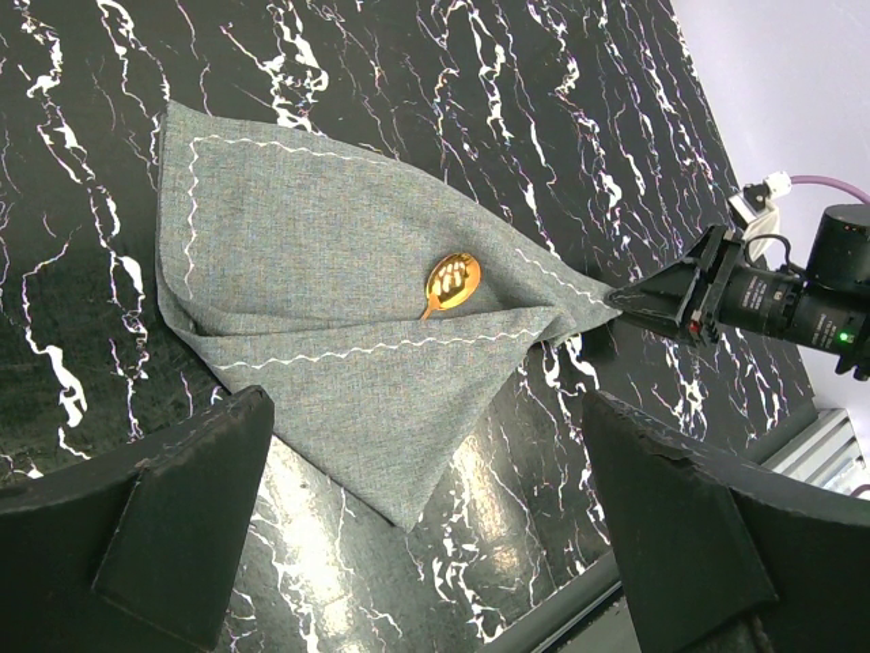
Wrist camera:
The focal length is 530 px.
end effector to the gold spoon at pixel <454, 279> axial: 248 mm
end effector approach distance the grey napkin at pixel <301, 238>: 243 mm
required lateral move for the grey napkin at pixel <301, 238>: left
TCP lateral offset to the gold spoon at pixel <454, 279>: 15 mm right
